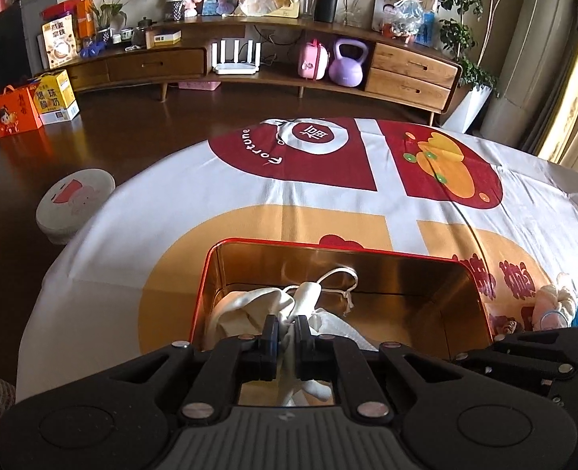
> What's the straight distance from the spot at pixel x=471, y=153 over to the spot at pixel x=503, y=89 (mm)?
1566 millimeters
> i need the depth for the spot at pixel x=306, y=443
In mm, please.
47 millimeters
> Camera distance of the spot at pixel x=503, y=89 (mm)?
1355 millimeters
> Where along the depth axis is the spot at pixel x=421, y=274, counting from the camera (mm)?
208 millimeters
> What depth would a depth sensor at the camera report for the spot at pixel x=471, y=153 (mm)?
457 millimeters
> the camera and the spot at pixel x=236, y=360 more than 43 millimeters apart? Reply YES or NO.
YES
